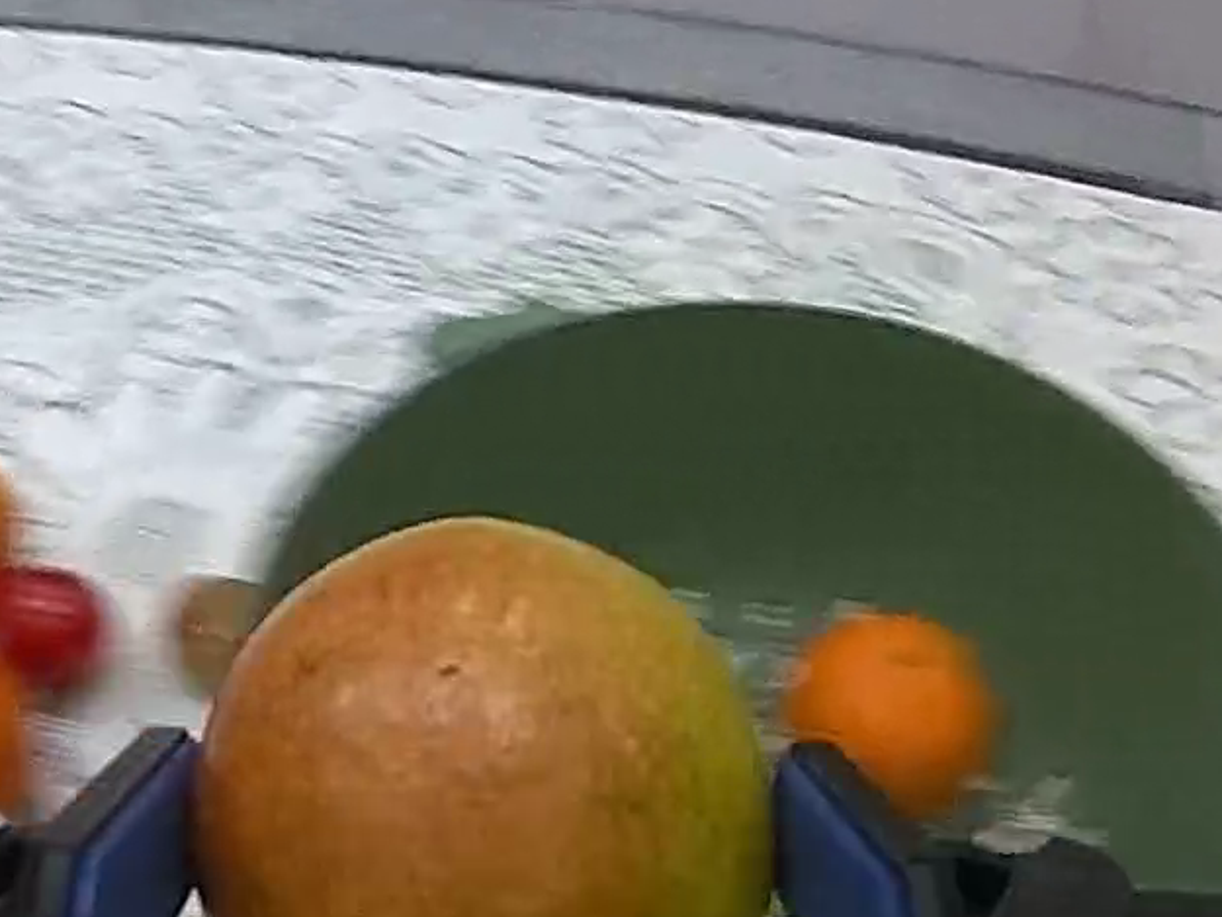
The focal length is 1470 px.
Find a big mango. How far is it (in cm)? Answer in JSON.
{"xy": [487, 824], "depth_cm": 11.4}
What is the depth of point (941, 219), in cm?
51.5
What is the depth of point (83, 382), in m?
0.440
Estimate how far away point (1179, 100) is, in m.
1.495
